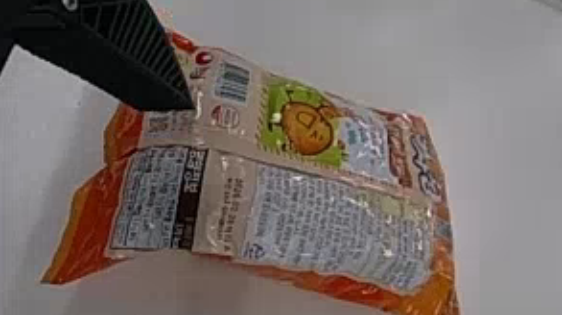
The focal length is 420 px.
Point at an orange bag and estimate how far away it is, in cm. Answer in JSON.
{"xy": [281, 181], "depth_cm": 22.1}
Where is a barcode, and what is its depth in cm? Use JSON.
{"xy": [233, 79], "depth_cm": 23.6}
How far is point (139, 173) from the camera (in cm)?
20.4
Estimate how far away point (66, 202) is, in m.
0.236
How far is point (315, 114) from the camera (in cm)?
25.4
